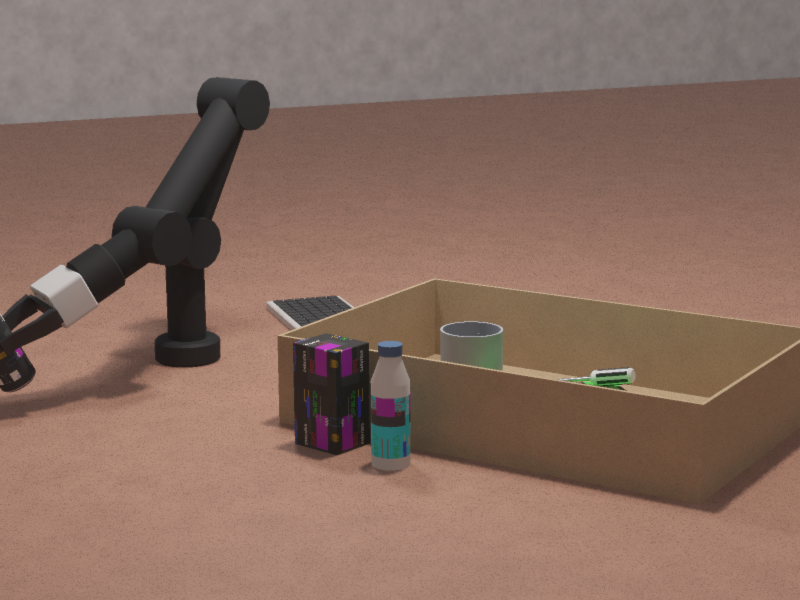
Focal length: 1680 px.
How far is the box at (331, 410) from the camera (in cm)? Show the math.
True size ≈ 15.2 cm
Endpoints: (330, 334), (332, 453)
Size in the image = √((332 - 330)² + (453 - 334)²) = 119 px
Depth = focal length · true size / size in the image = 1680 · 15.2 / 119 = 214.6 cm
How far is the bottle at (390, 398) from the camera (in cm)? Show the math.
True size ≈ 16.0 cm
Endpoints: (390, 341), (390, 470)
Size in the image = 470 - 341 = 129 px
Depth = focal length · true size / size in the image = 1680 · 16.0 / 129 = 208.4 cm
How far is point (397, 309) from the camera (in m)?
2.462
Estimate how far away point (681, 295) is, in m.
2.954
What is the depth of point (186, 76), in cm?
547.1
